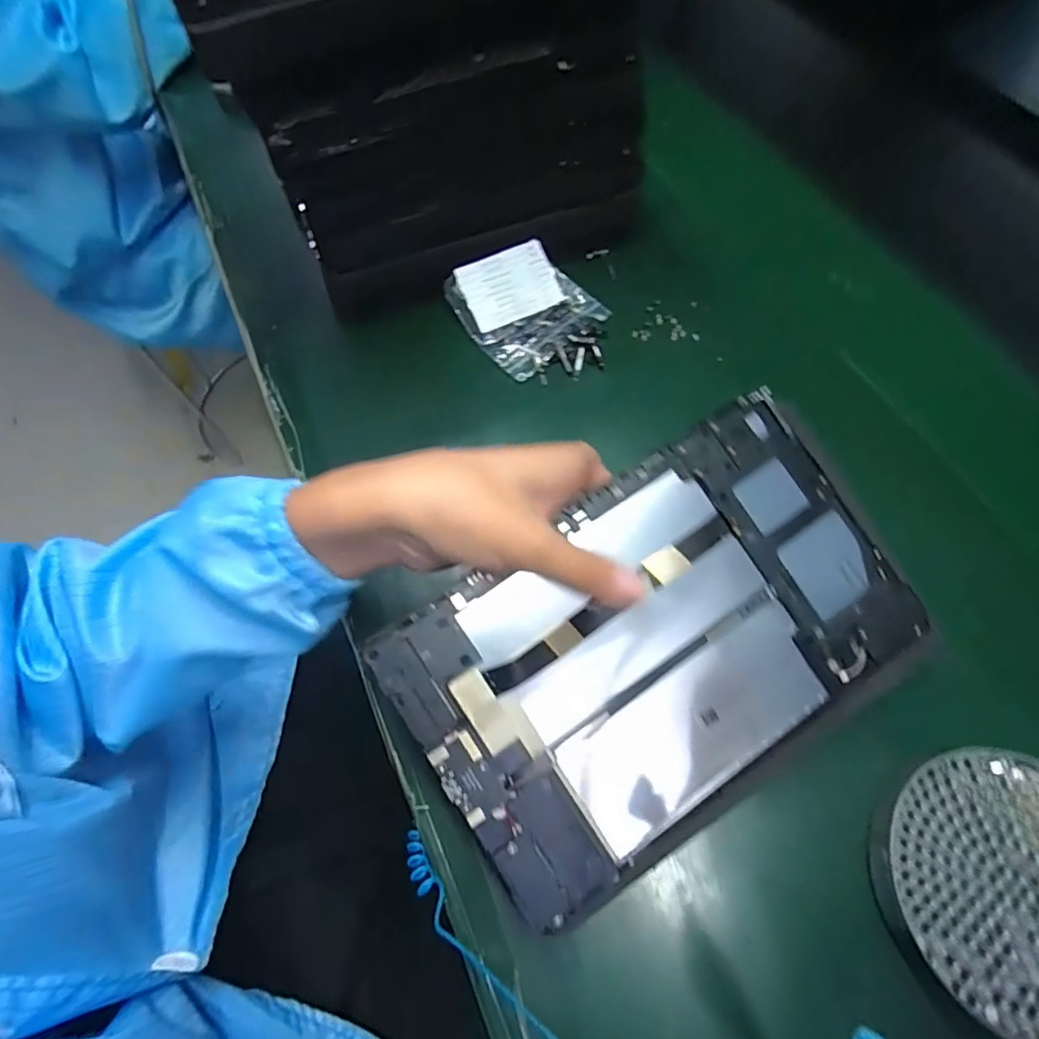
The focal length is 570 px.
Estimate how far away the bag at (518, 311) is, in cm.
42.6
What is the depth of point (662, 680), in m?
0.270
